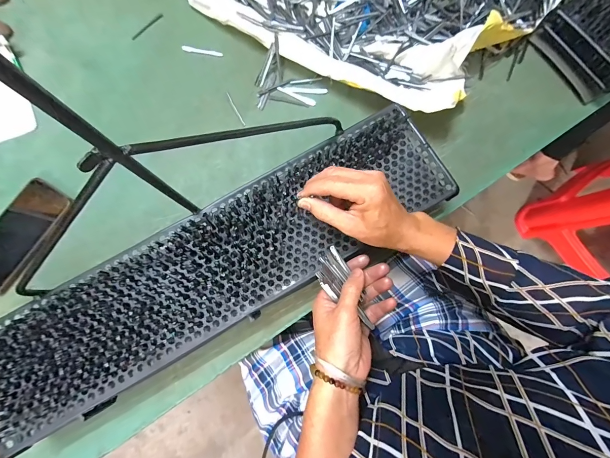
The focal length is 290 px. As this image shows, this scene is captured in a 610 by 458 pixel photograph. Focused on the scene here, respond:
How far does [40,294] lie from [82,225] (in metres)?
0.120

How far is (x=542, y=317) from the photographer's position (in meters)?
0.280

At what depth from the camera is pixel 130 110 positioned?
45.0 cm

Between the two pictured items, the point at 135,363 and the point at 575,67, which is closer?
the point at 135,363

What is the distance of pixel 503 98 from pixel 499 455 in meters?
0.479

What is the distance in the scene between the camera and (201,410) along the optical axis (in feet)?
3.060

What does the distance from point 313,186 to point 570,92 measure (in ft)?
1.597

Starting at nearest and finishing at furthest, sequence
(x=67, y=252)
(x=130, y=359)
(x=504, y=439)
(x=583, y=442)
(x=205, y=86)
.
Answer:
(x=583, y=442), (x=504, y=439), (x=130, y=359), (x=67, y=252), (x=205, y=86)

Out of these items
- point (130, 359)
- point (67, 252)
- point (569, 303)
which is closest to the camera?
point (569, 303)

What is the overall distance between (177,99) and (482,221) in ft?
3.457

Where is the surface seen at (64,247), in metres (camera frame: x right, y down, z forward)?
(-0.349, 0.028, 0.414)

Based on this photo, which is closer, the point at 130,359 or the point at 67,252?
the point at 130,359

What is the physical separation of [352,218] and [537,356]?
233 mm

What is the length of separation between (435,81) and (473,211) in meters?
0.734

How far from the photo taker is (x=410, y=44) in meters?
0.453

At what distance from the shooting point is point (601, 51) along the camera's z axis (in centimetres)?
41.5

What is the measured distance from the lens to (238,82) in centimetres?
46.6

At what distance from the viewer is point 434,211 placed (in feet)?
1.430

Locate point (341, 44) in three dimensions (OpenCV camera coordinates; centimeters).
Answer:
(5.8, -29.6, 45.8)

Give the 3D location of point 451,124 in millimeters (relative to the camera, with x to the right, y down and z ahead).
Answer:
(232, -165, 450)

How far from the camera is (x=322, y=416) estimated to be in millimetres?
267

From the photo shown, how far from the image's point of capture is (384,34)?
461mm

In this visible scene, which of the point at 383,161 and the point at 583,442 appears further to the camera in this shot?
the point at 383,161
